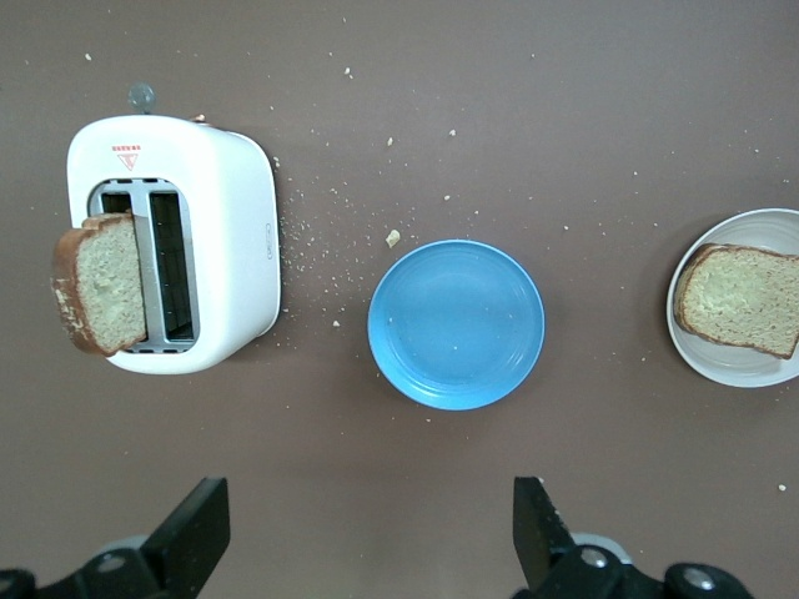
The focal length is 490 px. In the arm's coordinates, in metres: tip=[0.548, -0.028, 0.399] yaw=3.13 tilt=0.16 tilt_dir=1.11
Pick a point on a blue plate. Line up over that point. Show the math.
Blue plate: pixel (456, 311)
Where the gripper would land: (419, 278)
Offset right in the image ≈ 0.041 m
Offset up in the image ≈ -0.040 m
Image right, in the arm's axes = (cos(yaw), sin(yaw)) = (cos(3.13), sin(3.13)) = (-1.000, 0.012)
Image up, in the arm's axes = (-sin(yaw), cos(yaw)) = (-0.012, -1.000)
Move = offset right × image right + offset up × image up = 0.041 × (-1.000, 0.012) + (-0.040) × (-0.012, -1.000) = (-0.041, 0.040) m
New position = tip + move = (0.548, -0.028) + (-0.041, 0.040) = (0.507, 0.012) m
Distance to move = √((-0.041)² + 0.040²) = 0.057 m
Lined up to begin with (within 0.02 m)? 0.057 ≥ 0.02, so no
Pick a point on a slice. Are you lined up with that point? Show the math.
Slice: pixel (95, 256)
Where the gripper would land: (419, 278)
Offset right in the image ≈ -0.234 m
Offset up in the image ≈ 0.055 m
Image right, in the arm's axes = (cos(yaw), sin(yaw)) = (cos(3.13), sin(3.13)) = (-1.000, 0.012)
Image up, in the arm's axes = (-sin(yaw), cos(yaw)) = (-0.012, -1.000)
Move = offset right × image right + offset up × image up = -0.234 × (-1.000, 0.012) + 0.055 × (-0.012, -1.000) = (0.233, -0.058) m
New position = tip + move = (0.548, -0.028) + (0.233, -0.058) = (0.781, -0.086) m
Distance to move = √(0.233² + (-0.058)²) = 0.240 m
Lined up (within 0.02 m)? 0.240 ≥ 0.02, so no
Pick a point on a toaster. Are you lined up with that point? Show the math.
Toaster: pixel (195, 184)
Where the gripper would land: (419, 278)
Offset right in the image ≈ -0.175 m
Offset up in the image ≈ 0.107 m
Image right, in the arm's axes = (cos(yaw), sin(yaw)) = (cos(3.13), sin(3.13)) = (-1.000, 0.012)
Image up, in the arm's axes = (-sin(yaw), cos(yaw)) = (-0.012, -1.000)
Move = offset right × image right + offset up × image up = -0.175 × (-1.000, 0.012) + 0.107 × (-0.012, -1.000) = (0.174, -0.109) m
New position = tip + move = (0.548, -0.028) + (0.174, -0.109) = (0.722, -0.137) m
Distance to move = √(0.174² + (-0.109)²) = 0.205 m
Lined up (within 0.02 m)? 0.205 ≥ 0.02, so no
